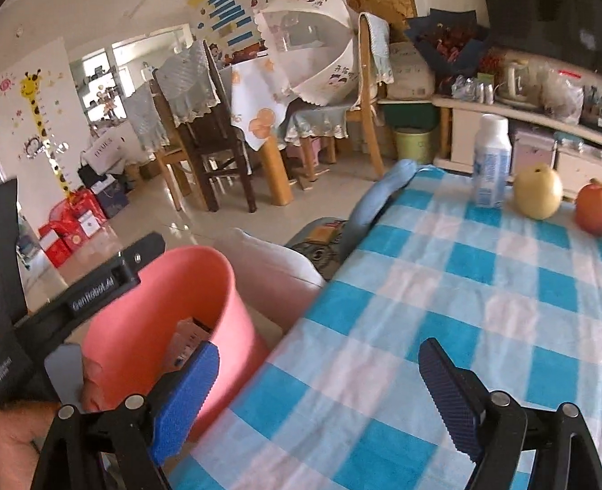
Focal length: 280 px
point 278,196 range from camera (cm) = 144
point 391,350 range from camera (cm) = 21
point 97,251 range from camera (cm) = 189
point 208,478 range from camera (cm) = 15
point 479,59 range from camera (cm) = 92
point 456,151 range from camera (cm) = 117
